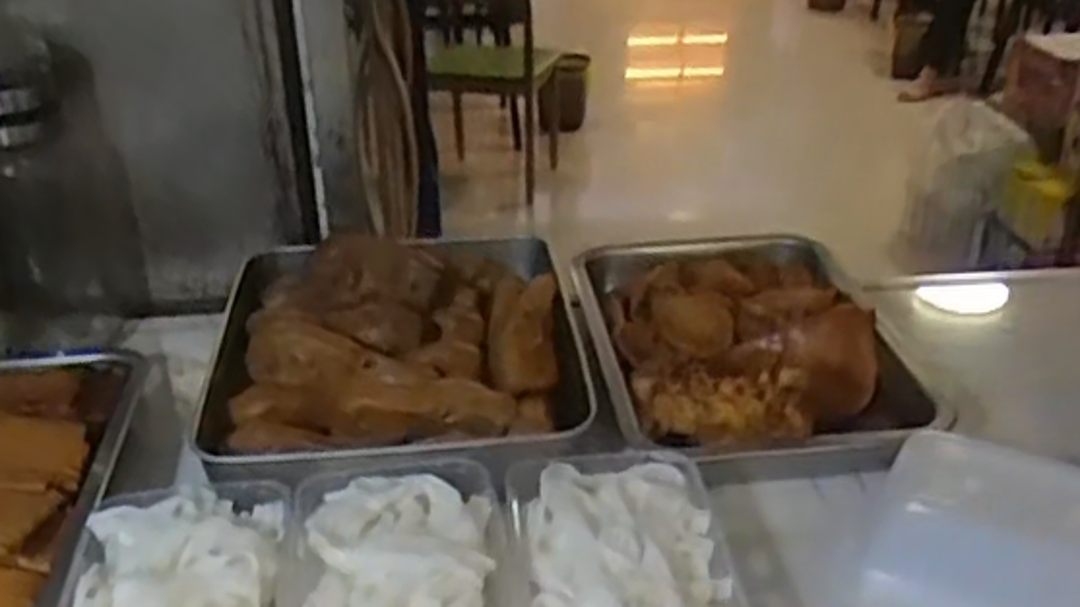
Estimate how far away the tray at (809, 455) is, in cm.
80.2
